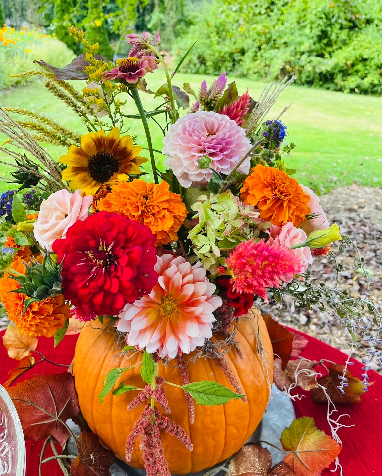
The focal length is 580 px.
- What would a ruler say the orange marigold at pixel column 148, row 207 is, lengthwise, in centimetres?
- 8.0 cm.
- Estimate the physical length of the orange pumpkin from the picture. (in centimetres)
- 23.4 cm.
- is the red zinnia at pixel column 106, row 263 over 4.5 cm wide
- Yes.
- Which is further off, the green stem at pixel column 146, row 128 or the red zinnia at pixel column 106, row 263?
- The green stem.
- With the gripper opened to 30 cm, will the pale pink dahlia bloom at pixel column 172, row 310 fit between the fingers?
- Yes.
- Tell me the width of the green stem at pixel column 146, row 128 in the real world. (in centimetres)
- 0.5 cm.
